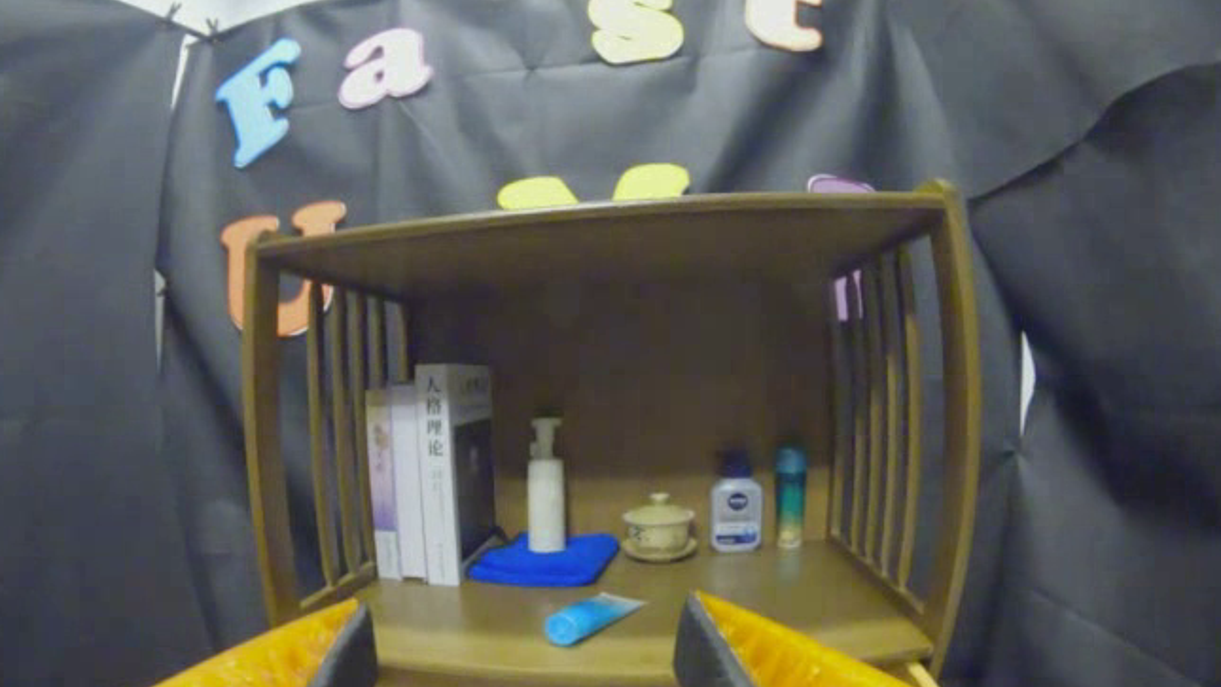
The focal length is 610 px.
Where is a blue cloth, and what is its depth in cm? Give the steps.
Location: (506, 564)
Edge pixels: (469, 569), (613, 557)
Size in pixels = √((613 - 469)² + (569 - 557)²) = 144 px
Real size ≈ 15.9 cm
Depth = focal length × real size / size in pixels = 610 × 15.9 / 144 = 67.4 cm
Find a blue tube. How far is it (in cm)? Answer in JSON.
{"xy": [582, 617], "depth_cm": 46.9}
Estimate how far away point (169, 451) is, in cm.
117.2
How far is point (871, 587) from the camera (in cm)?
48.8
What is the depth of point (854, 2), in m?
1.021
